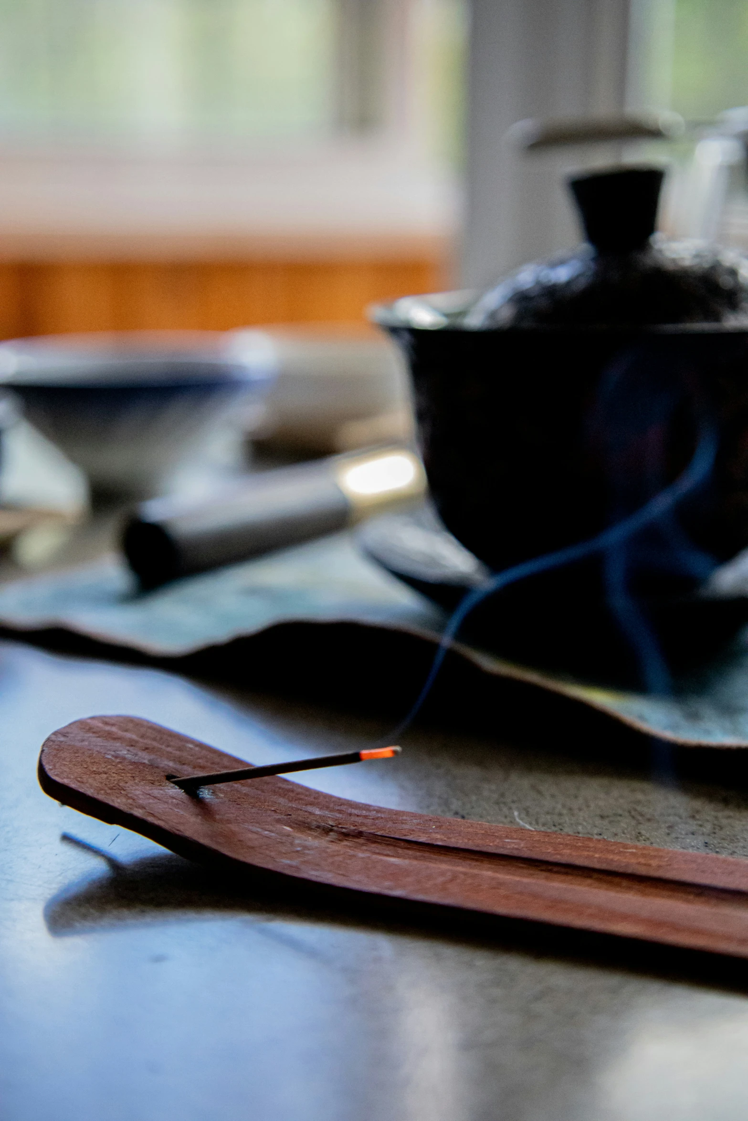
Prompt: Which of these is closer to the viewer: the cylindrical roll @ [264, 513] or the black lid knob @ [618, 206]?
A) the black lid knob
B) the cylindrical roll
Response: A)

Prompt: Not the length, the width: how wide is the black lid knob @ [618, 206]?
Response: 22 millimeters

Prompt: Estimate depth: the burning incense stick @ [280, 769].
A) 552 millimeters
B) 308 millimeters
Response: B)

Prompt: how wide the cylindrical roll @ [264, 513] is?
Response: 23 millimeters

